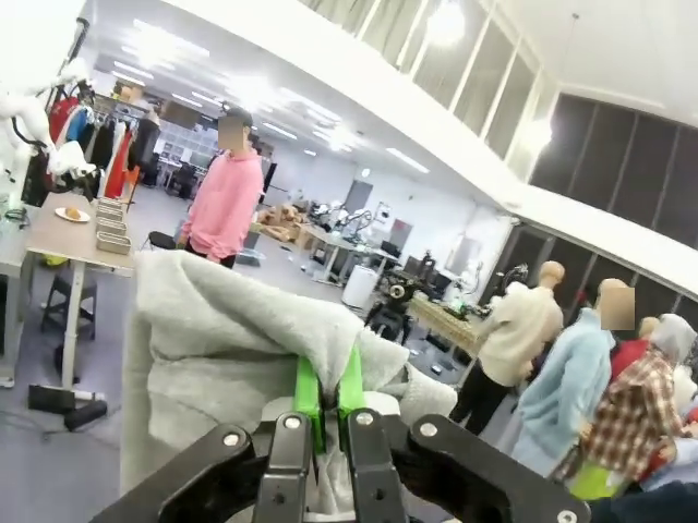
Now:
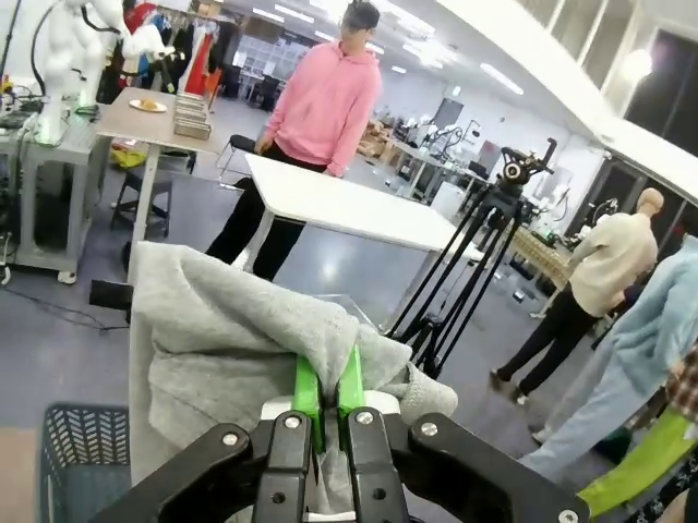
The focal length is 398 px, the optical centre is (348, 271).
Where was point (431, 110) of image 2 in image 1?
[342, 192]
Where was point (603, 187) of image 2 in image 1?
[513, 253]
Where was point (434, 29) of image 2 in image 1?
[341, 118]
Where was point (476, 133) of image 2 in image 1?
[385, 214]
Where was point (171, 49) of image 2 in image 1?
[92, 166]
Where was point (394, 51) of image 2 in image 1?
[305, 137]
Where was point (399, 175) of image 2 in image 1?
[314, 260]
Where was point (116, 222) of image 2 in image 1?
[46, 325]
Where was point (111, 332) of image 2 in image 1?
[52, 437]
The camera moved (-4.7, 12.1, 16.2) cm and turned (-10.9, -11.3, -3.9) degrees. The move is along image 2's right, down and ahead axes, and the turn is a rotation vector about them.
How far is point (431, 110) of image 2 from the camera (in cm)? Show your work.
Match in image 1: (342, 192)
Lens distortion: too large to triangulate
Depth by eye ≈ 591.2 cm
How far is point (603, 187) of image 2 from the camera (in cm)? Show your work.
Match in image 1: (513, 253)
Lens distortion: too large to triangulate
Depth by eye ≈ 461.1 cm
